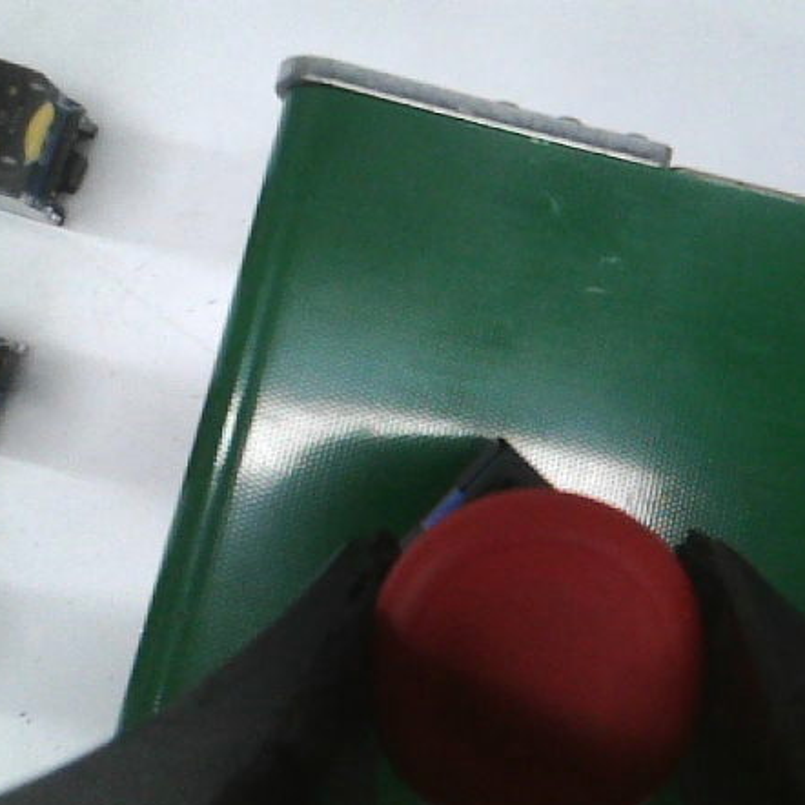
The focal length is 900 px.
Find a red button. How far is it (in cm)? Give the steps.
Pixel: (538, 685)
Edge pixels: (388, 571), (680, 757)
Size in the image = sqrt((680 - 388)**2 + (757 - 571)**2) = 346 px
Actual size ~ 3.8 cm
Depth = focal length * actual size / size in the image = 900 * 3.8 / 346 = 9.9 cm
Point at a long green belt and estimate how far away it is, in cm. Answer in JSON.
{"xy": [716, 421], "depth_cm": 18.0}
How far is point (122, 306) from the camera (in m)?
0.24
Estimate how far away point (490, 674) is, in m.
0.10
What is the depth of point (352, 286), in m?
0.18
